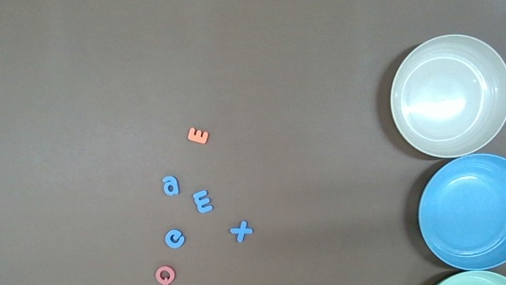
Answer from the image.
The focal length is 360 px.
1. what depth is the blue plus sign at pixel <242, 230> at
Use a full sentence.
The range from the camera to the blue plus sign at pixel <242, 230> is 628 mm.
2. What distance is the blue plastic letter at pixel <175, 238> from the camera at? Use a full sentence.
The image puts the blue plastic letter at pixel <175, 238> at a depth of 632 mm.
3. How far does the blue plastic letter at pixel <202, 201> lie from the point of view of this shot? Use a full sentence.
Along the camera's viewing axis, the blue plastic letter at pixel <202, 201> is 626 mm out.
